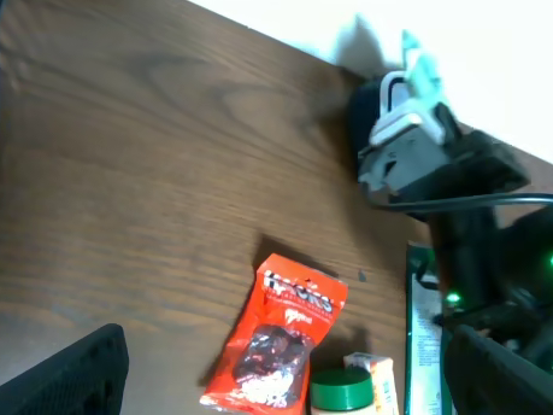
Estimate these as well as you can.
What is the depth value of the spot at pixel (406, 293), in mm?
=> Close to 519 millimetres.
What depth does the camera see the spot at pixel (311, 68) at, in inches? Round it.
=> Approximately 20 inches.
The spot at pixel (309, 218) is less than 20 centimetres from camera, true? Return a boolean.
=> False
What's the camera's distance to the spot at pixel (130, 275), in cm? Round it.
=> Approximately 36 centimetres.
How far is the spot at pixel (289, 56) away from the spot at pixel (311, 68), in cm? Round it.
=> Estimated: 3 centimetres.
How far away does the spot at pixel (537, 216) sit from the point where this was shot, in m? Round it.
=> I'd say 0.25 metres.
